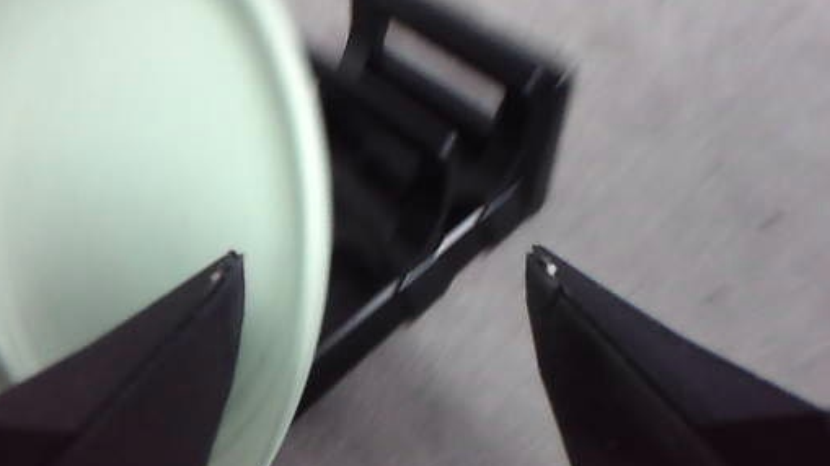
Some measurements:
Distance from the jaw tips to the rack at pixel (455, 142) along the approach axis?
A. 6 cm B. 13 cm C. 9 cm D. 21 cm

B. 13 cm

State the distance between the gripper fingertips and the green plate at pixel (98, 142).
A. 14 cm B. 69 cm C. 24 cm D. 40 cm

A. 14 cm

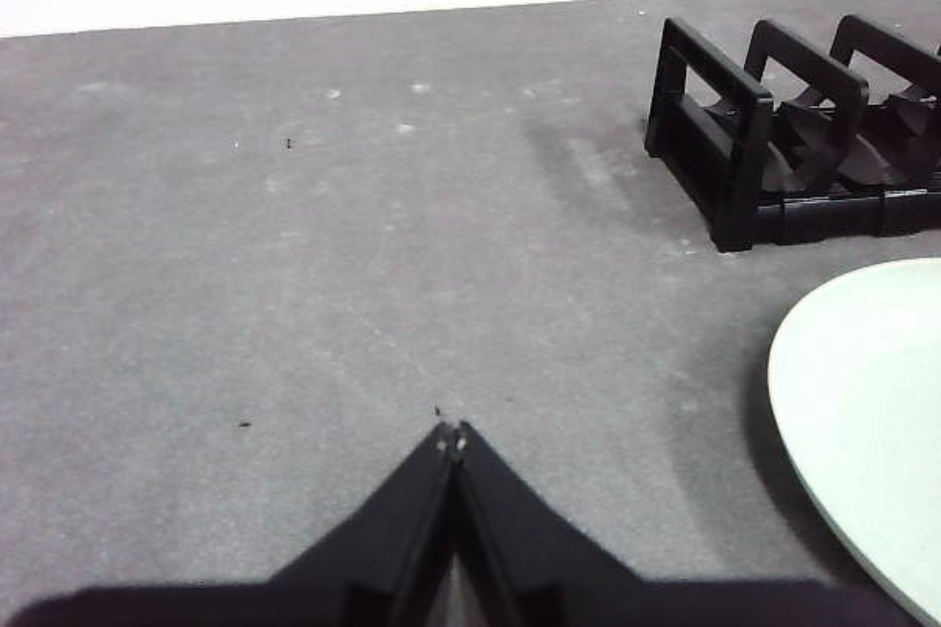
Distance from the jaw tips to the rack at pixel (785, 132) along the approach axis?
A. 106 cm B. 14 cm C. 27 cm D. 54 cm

C. 27 cm

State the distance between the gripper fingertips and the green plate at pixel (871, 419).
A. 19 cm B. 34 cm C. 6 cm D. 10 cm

A. 19 cm

